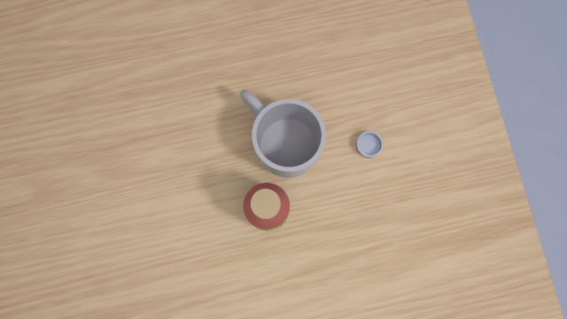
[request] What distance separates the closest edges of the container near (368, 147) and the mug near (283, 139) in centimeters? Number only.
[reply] 4.3
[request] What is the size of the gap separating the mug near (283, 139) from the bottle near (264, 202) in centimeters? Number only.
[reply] 1.6
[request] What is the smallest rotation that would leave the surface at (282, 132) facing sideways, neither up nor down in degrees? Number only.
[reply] 90
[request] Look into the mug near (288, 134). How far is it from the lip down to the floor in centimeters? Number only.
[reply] 6.4
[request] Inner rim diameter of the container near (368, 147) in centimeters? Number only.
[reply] 2.8
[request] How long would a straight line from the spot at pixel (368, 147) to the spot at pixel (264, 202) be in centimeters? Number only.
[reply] 17.6
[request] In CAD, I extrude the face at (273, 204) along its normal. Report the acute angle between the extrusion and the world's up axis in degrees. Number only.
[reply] 0
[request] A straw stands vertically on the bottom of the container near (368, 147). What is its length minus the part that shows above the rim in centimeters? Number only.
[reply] 1.0
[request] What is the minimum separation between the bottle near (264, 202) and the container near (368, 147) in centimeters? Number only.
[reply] 10.5
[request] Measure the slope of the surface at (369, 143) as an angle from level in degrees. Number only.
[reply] 0
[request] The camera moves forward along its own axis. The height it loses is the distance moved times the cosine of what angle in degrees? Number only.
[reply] 9
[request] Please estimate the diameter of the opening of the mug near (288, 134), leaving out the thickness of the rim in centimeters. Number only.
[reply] 7.1
